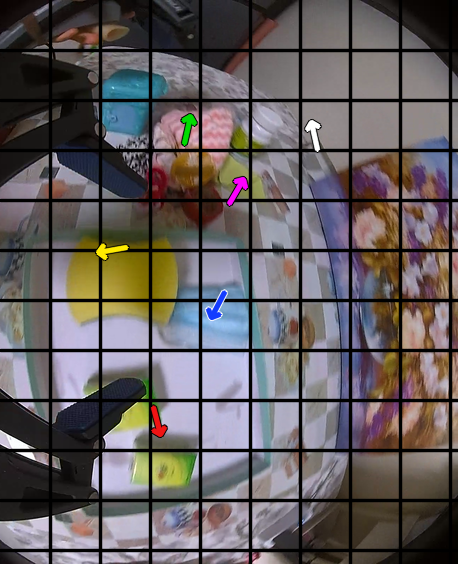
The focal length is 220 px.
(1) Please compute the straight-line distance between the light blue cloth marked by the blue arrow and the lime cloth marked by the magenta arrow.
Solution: 0.221 metres.
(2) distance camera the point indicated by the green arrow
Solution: 0.222 metres.
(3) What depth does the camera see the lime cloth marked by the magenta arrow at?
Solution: 0.304 metres.
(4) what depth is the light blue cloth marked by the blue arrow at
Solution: 0.212 metres.
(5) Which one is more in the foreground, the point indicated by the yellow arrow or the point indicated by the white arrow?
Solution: The point indicated by the yellow arrow.
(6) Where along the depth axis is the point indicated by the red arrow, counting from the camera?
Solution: 0.182 metres.
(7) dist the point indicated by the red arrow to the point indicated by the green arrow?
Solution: 0.380 metres.
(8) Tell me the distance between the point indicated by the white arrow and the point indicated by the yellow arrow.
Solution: 0.750 metres.
